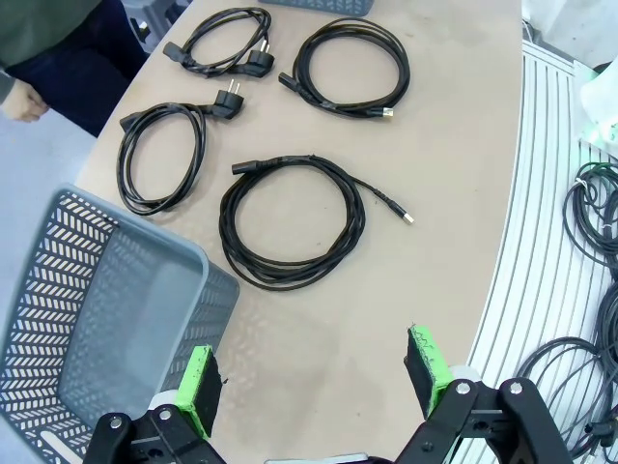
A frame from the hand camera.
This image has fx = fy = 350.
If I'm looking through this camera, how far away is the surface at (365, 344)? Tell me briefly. I'd say 369 mm.
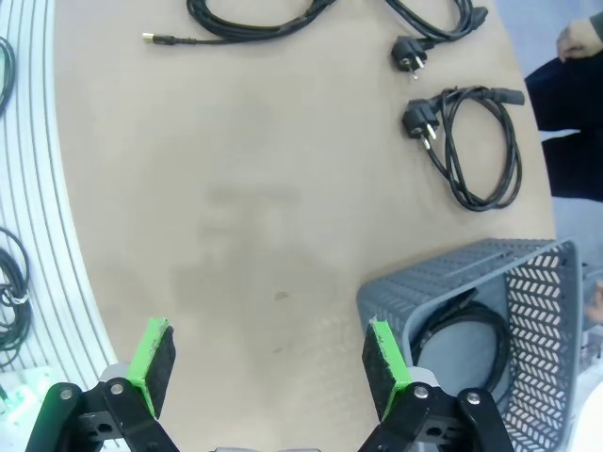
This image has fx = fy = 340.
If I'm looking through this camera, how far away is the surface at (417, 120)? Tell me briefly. I'd say 321 mm.
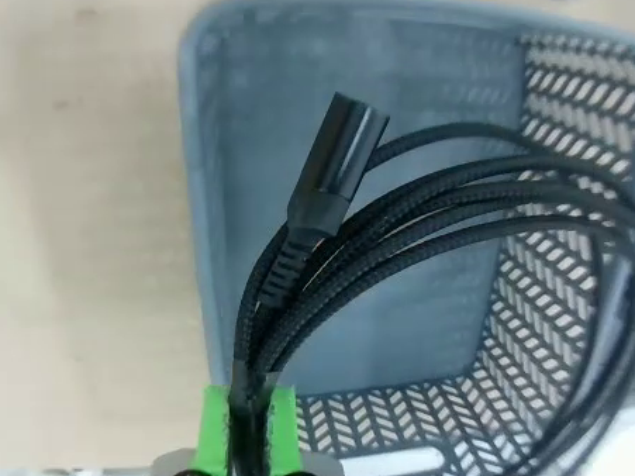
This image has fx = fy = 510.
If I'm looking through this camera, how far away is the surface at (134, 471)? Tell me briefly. I'd say 412 mm.
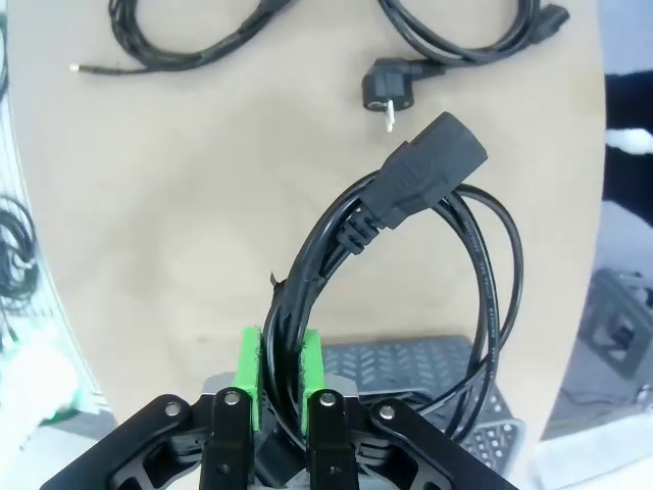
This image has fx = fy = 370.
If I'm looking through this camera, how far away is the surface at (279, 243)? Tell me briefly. I'd say 319 mm.
